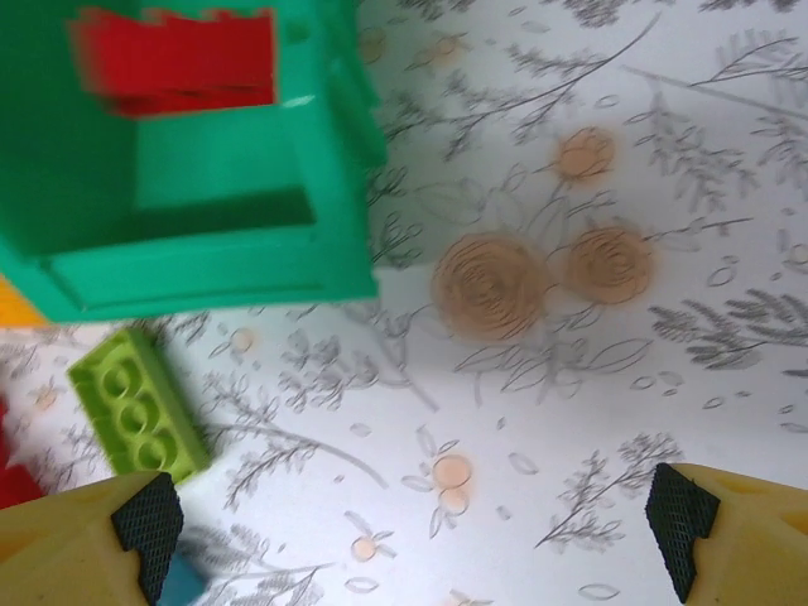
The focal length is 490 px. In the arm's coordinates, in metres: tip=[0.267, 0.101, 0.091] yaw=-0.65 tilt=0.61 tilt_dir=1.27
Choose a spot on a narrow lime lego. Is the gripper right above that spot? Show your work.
Narrow lime lego: at (133, 403)
Spot straight below the gripper: (464, 434)
Offset right in the picture ≈ -0.125 m
Offset up in the picture ≈ 0.011 m
Picture right, in the arm's axes = (cos(yaw), sin(yaw)) = (cos(-0.65), sin(-0.65)) = (0.796, -0.605)
Picture up, in the arm's axes = (-sin(yaw), cos(yaw)) = (0.605, 0.796)
Move = offset right * picture right + offset up * picture up = -0.125 * (0.796, -0.605) + 0.011 * (0.605, 0.796) = (-0.093, 0.084) m
Target = tip + move = (0.267, 0.101) + (-0.093, 0.084) = (0.174, 0.185) m
Length of the move = sqrt((-0.093)^2 + 0.084^2) = 0.125 m
Lined up (within 0.02 m)? 0.125 >= 0.02, so no
